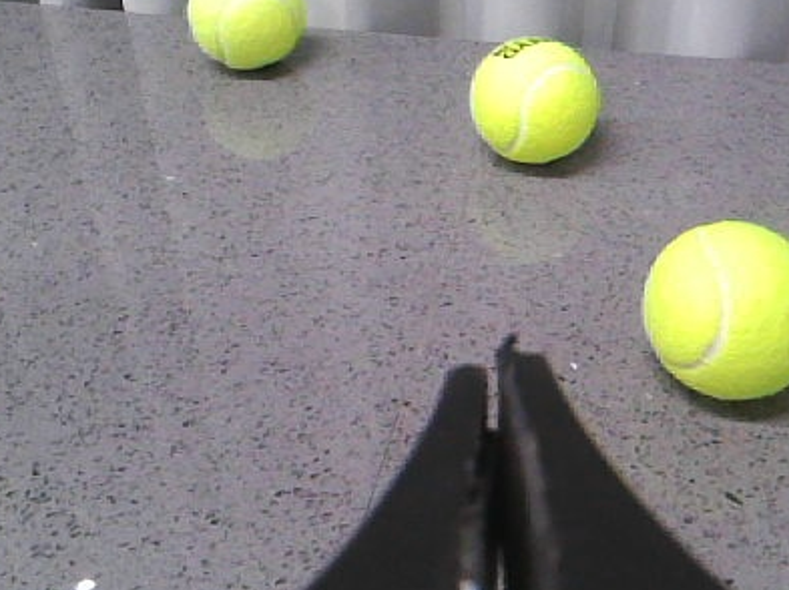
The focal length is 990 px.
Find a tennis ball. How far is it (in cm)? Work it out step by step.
Location: (735, 302)
Endpoints: (735, 221), (735, 398)
Size in pixels = 398 - 221 = 177 px
True size ≈ 6.5 cm
Distance from the camera = focal length · true size / size in pixels = 990 · 6.5 / 177 = 36.4 cm
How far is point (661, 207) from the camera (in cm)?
49.5
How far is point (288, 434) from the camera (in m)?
0.364
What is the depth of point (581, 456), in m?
0.090
